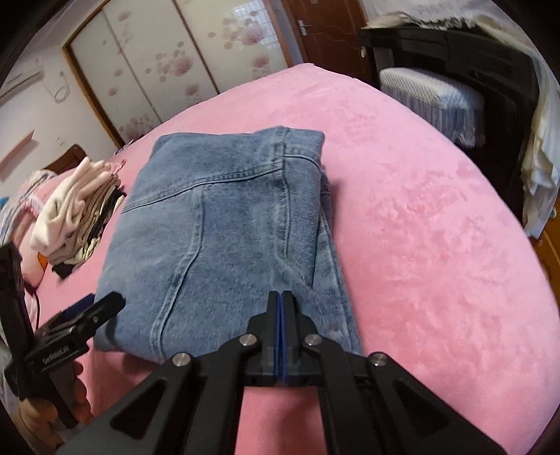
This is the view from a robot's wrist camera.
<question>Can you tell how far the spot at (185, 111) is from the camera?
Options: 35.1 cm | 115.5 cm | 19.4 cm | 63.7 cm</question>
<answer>115.5 cm</answer>
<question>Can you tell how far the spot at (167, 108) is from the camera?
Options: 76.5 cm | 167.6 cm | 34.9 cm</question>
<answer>167.6 cm</answer>
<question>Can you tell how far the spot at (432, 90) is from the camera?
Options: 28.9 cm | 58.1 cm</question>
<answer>58.1 cm</answer>
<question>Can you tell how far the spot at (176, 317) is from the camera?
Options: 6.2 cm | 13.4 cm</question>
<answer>13.4 cm</answer>
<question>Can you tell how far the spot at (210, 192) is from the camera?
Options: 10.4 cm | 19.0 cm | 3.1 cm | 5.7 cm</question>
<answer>19.0 cm</answer>
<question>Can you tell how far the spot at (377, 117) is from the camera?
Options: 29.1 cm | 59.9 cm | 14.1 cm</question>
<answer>29.1 cm</answer>
